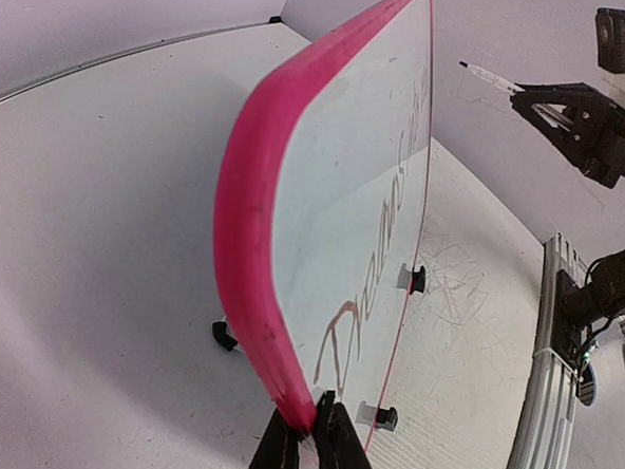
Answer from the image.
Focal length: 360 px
excess range of the surface at 92,277 relative to the surface at 121,408: 4.1 cm.
the surface at 282,399 compared to the surface at 528,147, nearer: The surface at 282,399.
camera range to the surface at 489,31: 50.6 cm.
the surface at 607,246 depth estimate: 56.2 cm.
the surface at 523,10 z-depth: 45.2 cm.
the surface at 121,408 ↔ the surface at 523,10 distance: 74.3 cm.
